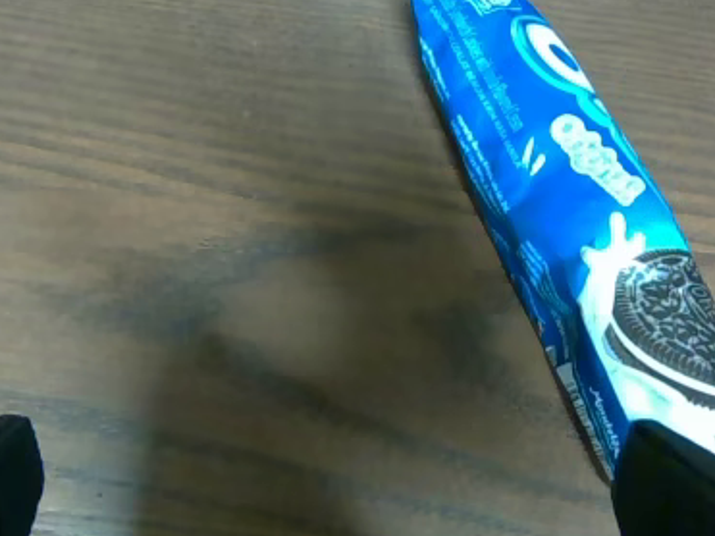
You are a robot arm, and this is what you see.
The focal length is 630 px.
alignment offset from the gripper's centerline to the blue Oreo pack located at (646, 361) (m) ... 0.082 to the right, 0.026 down
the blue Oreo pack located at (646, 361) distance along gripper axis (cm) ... 5.5
